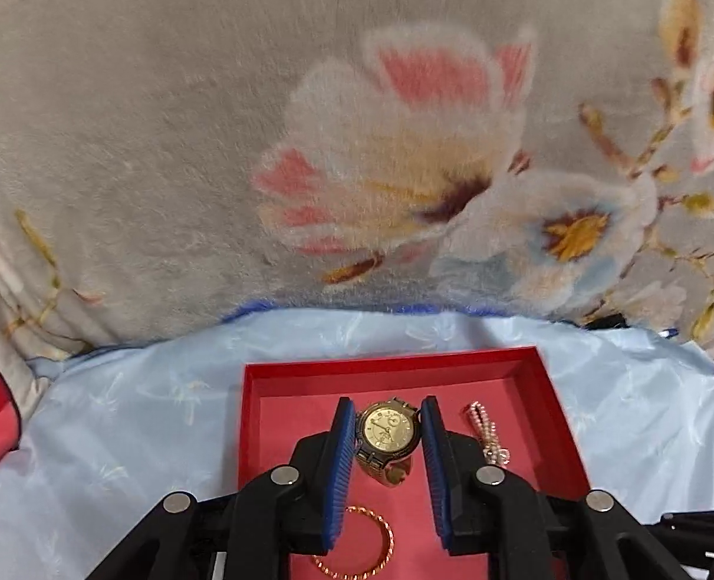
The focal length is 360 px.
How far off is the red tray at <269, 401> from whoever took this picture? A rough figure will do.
29 centimetres.
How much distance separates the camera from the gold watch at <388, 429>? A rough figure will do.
11 centimetres.
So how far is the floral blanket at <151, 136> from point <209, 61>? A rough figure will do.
6 centimetres.
